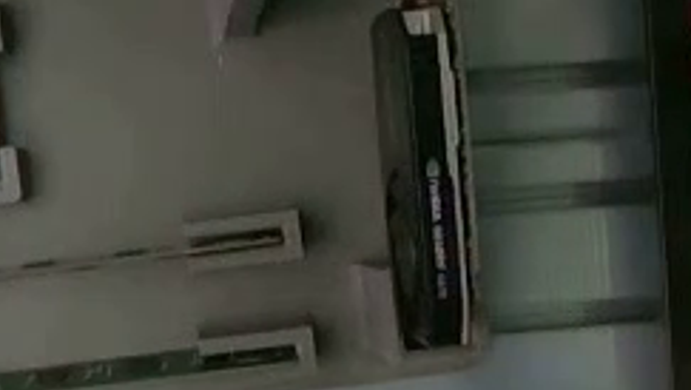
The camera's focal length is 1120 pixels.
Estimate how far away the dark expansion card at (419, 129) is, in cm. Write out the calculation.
Real size ≈ 9.1 cm
Endpoints: (408, 5), (439, 348)
Size in pixels = √((439 − 408)² + (348 − 5)²) = 344 px
Depth = focal length × real size ÷ size in pixels = 1120 × 9.1 ÷ 344 = 29.6 cm
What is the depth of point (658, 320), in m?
0.371
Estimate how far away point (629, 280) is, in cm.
37.1
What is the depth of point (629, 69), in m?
0.372
